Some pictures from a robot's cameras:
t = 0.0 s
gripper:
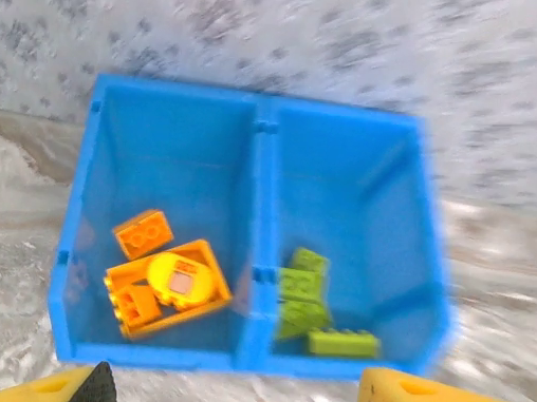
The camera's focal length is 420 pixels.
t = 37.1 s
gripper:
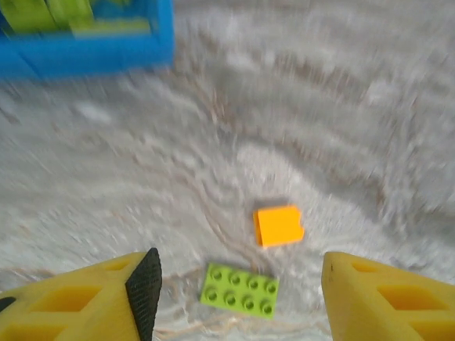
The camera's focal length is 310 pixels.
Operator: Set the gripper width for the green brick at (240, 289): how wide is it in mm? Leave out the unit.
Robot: 32
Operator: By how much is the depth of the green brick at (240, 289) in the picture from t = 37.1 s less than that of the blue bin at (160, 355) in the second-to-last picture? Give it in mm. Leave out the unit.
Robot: 80
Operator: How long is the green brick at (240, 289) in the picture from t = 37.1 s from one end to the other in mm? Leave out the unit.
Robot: 64
